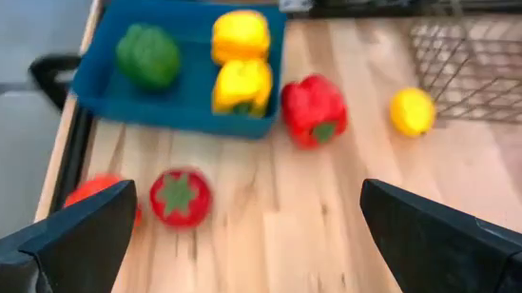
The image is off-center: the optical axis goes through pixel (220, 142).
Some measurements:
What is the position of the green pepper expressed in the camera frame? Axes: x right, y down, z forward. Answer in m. (-0.090, -0.108, 0.386)
